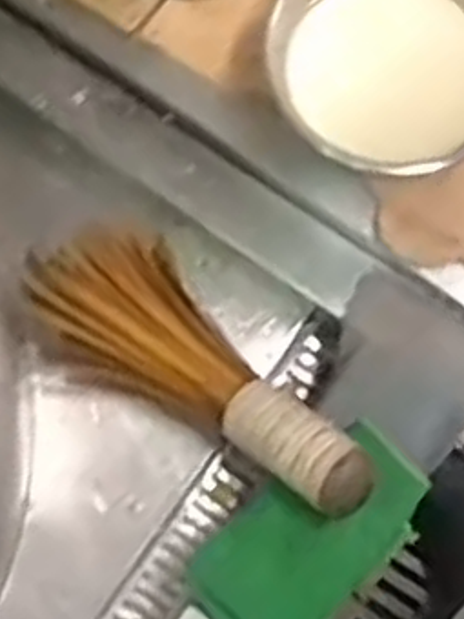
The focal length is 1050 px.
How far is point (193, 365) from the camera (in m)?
0.692
